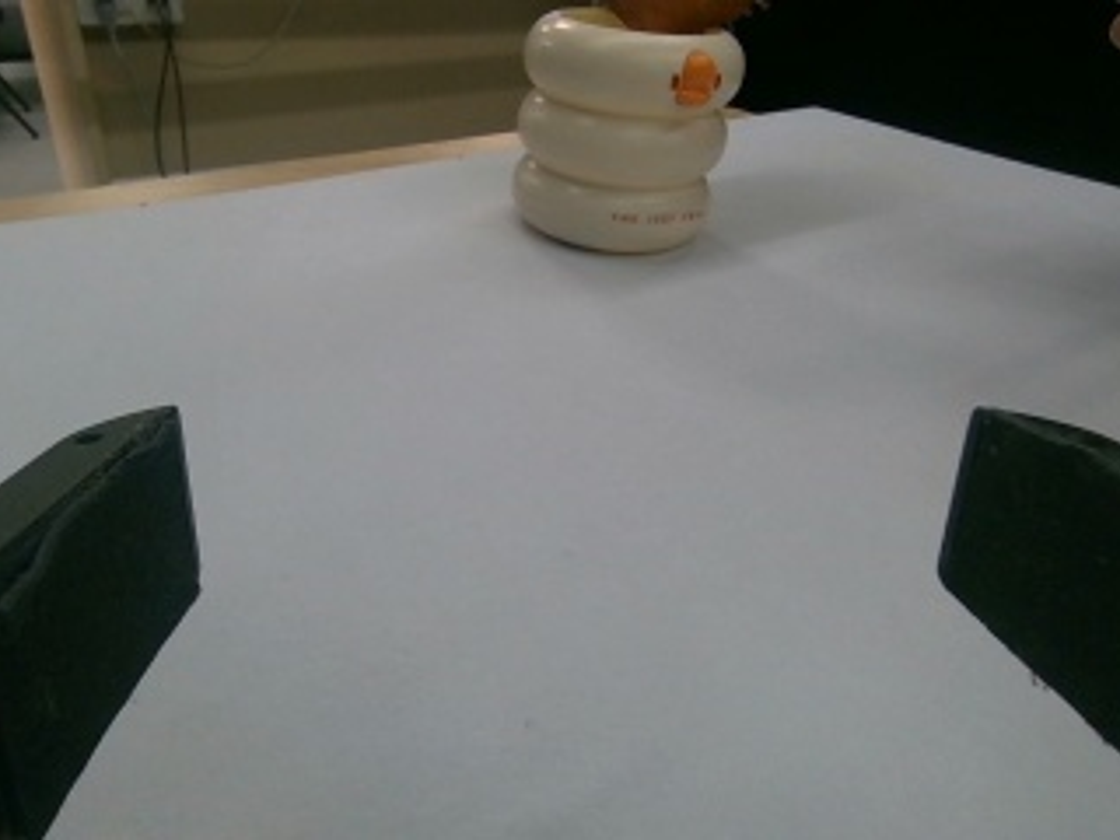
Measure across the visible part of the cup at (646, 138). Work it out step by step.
Real span ≈ 9.8 cm
Opposite edges: (519, 113), (718, 153)
Span in pixels = sqrt((718 - 519)^2 + (153 - 113)^2) = 203 px
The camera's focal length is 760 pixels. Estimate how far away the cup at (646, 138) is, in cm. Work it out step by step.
Distance = focal length * real span / span in pixels = 760 * 9.8 / 203 = 36.7 cm
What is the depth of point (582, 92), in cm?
34.1
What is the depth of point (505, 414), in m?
0.261
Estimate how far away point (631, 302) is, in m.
0.339
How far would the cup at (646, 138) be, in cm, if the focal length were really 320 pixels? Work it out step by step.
Distance = focal length * real span / span in pixels = 320 * 9.8 / 203 = 15.4 cm
